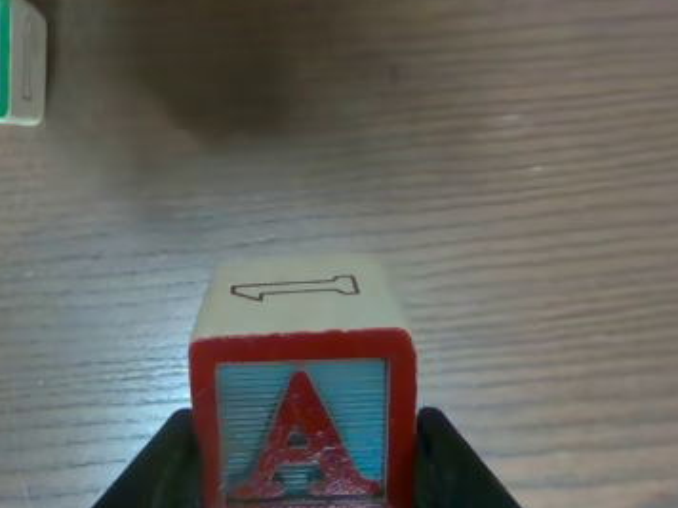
Camera distance of the block seen at column 303, row 419? Use a full sentence.
The range from the camera to the block seen at column 303, row 419 is 3.3 inches.
Which is closer: the spot at pixel column 650, row 394, the spot at pixel column 105, row 52? Use a full sentence.
Comparing the spot at pixel column 650, row 394 with the spot at pixel column 105, row 52, the nearer to the camera is the spot at pixel column 105, row 52.
The spot at pixel column 174, row 448 vs the spot at pixel column 111, row 196: is the first one farther from the camera? Yes or no?
no
Would you say the bench seen at column 633, row 267 sits under 14 inches away from the camera? Yes or no?
yes
What's the depth to the spot at pixel column 35, row 227? Use a full sentence.
From the viewpoint of this photo, the spot at pixel column 35, row 227 is 6.4 inches away.
